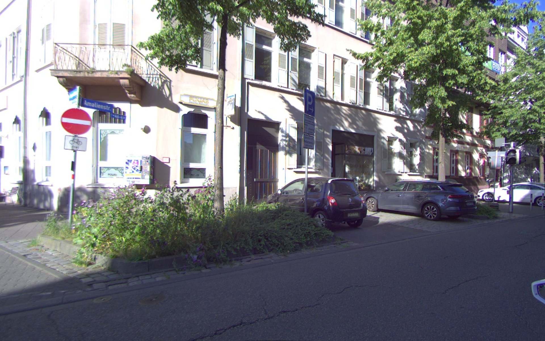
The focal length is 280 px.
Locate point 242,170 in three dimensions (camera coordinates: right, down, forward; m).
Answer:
(-1.47, -0.09, 12.67)

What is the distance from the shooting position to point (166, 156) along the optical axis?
1088 cm

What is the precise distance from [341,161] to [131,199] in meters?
14.0

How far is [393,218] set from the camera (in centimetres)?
1013

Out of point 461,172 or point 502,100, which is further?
point 461,172

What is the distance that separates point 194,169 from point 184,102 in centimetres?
265

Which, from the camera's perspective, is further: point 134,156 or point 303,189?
point 134,156

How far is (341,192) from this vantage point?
25.7ft

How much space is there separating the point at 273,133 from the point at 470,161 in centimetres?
2150

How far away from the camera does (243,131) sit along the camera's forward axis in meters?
12.7

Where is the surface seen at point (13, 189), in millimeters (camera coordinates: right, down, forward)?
(-12307, 791, 13189)

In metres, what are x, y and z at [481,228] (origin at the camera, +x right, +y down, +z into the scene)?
(6.30, 1.62, 8.50)

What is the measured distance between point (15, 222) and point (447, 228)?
12243 mm

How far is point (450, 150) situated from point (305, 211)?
22.5 m

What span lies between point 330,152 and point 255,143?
577 centimetres

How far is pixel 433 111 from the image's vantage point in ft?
50.0

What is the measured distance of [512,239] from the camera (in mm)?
7035

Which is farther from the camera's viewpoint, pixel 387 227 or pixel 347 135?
pixel 347 135

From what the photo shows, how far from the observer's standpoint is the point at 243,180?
12744 millimetres

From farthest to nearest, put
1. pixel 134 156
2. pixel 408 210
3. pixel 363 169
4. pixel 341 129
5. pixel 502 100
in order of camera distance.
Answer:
pixel 502 100 → pixel 363 169 → pixel 341 129 → pixel 408 210 → pixel 134 156

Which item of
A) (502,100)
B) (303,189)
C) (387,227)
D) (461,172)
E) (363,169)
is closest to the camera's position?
(303,189)

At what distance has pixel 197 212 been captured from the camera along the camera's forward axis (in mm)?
5771

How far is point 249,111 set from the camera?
12.9 m
